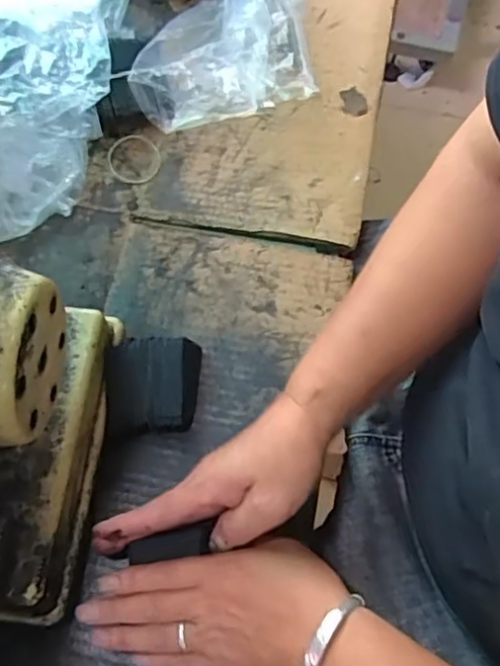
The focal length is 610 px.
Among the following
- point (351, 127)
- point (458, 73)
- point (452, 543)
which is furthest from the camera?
point (458, 73)

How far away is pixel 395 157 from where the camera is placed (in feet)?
4.846

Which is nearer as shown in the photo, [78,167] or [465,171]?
[465,171]

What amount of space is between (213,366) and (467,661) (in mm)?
266

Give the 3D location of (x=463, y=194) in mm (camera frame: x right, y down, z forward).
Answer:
(127, -82, 373)

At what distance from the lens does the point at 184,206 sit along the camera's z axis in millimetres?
551

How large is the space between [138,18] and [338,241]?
0.343 metres

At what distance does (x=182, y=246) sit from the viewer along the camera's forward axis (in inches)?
21.04

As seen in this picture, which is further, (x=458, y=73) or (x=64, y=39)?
(x=458, y=73)

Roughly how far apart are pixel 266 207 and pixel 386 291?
0.652 feet

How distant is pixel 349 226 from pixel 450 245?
17.2 centimetres

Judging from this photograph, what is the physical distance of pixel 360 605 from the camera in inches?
13.72

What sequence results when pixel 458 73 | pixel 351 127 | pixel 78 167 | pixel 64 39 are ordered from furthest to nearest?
pixel 458 73 > pixel 351 127 > pixel 78 167 > pixel 64 39

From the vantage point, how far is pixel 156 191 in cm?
55.8

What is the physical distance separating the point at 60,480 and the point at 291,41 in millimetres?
431

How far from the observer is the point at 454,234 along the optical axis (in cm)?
37.3

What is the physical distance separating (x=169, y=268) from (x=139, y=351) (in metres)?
0.098

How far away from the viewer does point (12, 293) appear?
0.298 metres

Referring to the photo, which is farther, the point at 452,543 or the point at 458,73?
the point at 458,73

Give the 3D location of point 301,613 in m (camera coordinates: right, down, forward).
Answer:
(0.029, 0.160, 0.346)

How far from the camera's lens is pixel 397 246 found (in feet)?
1.267

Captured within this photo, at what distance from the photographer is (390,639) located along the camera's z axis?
328 millimetres

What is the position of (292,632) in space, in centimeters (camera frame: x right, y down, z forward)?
(2.4, 17.0, 34.2)
